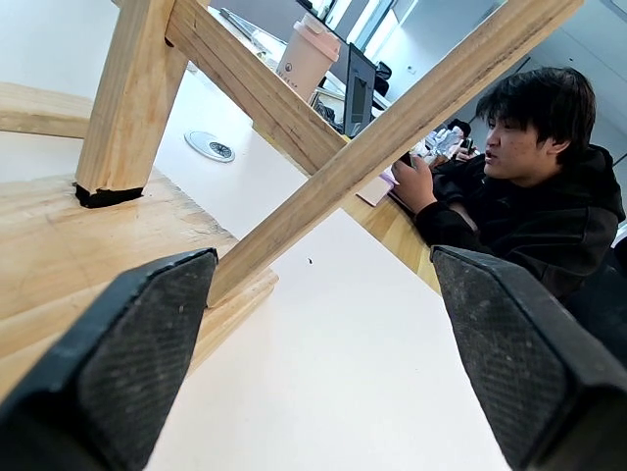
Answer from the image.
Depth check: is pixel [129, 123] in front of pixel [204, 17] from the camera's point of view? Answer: No.
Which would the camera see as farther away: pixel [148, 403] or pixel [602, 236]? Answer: I'd go with pixel [602, 236].
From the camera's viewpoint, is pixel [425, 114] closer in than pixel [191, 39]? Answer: Yes.
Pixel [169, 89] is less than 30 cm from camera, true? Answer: Yes.
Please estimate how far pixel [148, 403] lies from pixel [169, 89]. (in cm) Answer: 17.8 cm
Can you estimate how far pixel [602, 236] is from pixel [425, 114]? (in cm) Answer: About 68.3 cm apart.
